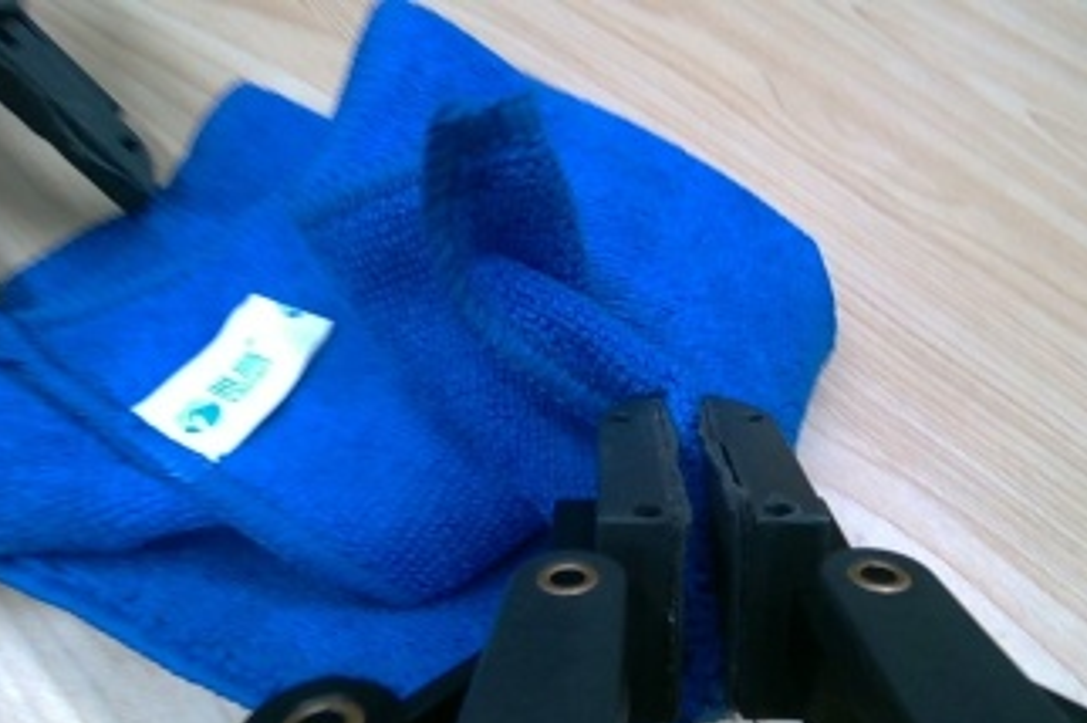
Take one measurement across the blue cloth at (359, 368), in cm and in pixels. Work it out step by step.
Actual size ≈ 16.1 cm
Opposite edges: (33, 592), (679, 150)
Size in the image = √((679 − 33)² + (592 − 150)²) = 783 px
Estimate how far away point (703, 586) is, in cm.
8.9
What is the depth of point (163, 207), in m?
0.177
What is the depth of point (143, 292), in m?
0.149
